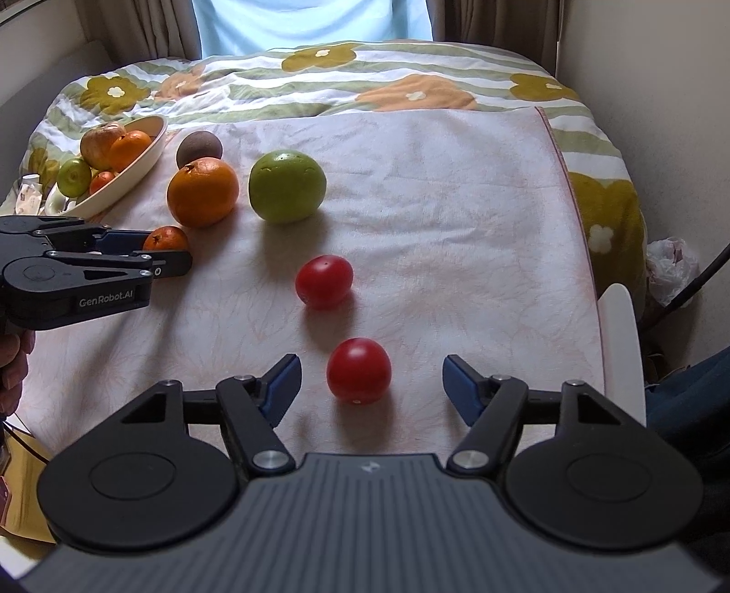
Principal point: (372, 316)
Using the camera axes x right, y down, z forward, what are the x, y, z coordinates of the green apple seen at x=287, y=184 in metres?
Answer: (-0.053, -0.064, 0.213)
